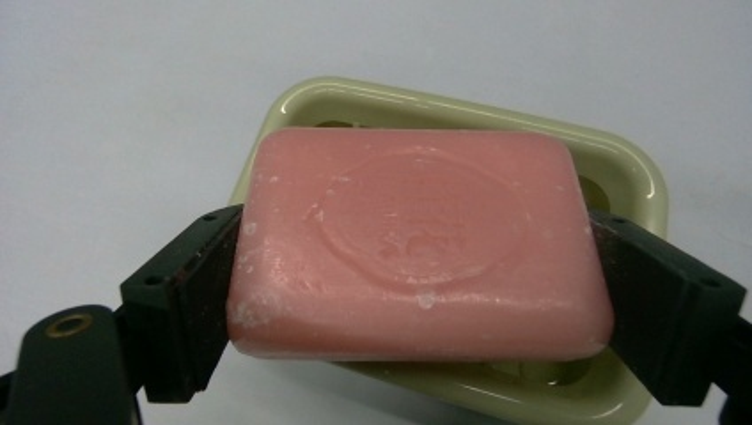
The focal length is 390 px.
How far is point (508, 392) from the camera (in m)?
0.095
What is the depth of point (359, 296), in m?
0.071
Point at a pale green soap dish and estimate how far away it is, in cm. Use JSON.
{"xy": [584, 392], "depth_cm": 9.6}
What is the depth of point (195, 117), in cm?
16.6
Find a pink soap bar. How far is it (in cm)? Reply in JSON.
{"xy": [415, 254], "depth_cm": 7.4}
